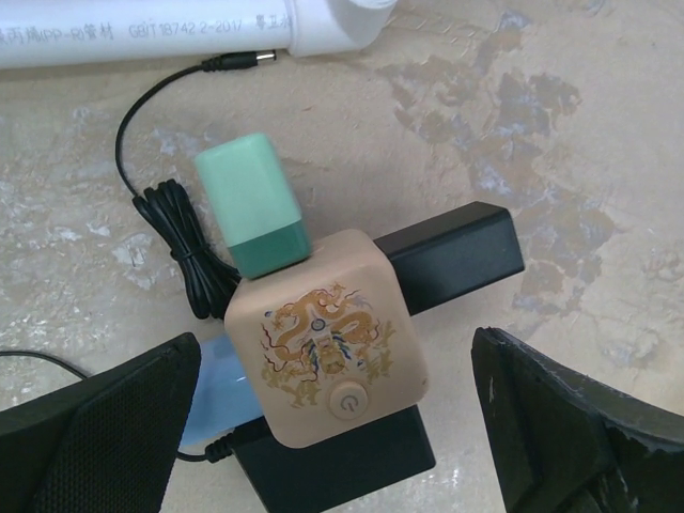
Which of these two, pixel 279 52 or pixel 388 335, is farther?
pixel 279 52

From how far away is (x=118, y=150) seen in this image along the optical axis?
0.679ft

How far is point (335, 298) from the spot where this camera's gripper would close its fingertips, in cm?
1.4

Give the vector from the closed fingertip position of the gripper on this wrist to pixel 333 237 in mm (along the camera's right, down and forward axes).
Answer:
(-3, -33, 29)

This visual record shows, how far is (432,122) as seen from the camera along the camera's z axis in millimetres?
250

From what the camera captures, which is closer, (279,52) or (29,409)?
(29,409)

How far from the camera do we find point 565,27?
28.0 centimetres

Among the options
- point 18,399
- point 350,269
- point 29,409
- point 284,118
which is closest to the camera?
point 29,409

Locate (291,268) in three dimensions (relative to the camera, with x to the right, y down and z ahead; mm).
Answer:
(-17, 4, 155)

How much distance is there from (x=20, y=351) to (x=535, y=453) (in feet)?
0.64

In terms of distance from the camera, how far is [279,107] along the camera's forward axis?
228mm

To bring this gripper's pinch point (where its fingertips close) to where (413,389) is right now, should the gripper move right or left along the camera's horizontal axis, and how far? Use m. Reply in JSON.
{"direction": "right", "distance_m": 0.024}

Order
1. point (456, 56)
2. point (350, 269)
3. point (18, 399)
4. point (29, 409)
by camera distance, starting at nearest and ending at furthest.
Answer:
1. point (29, 409)
2. point (350, 269)
3. point (18, 399)
4. point (456, 56)

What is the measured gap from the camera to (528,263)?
258 millimetres

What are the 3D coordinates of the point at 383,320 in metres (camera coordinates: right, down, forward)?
(0.013, 0.020, 0.145)

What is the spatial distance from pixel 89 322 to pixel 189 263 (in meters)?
0.05

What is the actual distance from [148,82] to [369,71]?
109 mm

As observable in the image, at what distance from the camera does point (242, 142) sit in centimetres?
15.2

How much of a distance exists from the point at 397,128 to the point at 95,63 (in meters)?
0.14

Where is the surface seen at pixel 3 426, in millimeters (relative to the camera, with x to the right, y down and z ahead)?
(-56, 28, 79)

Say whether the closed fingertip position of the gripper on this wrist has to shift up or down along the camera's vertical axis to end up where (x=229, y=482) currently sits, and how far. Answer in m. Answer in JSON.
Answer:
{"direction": "down", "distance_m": 0.076}

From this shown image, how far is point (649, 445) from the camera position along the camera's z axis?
65 mm

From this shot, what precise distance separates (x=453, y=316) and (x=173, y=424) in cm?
15.6

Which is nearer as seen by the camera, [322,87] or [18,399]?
[18,399]

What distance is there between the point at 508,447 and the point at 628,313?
0.20 m

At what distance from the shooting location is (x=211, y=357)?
0.17 meters

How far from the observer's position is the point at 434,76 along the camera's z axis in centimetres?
25.3
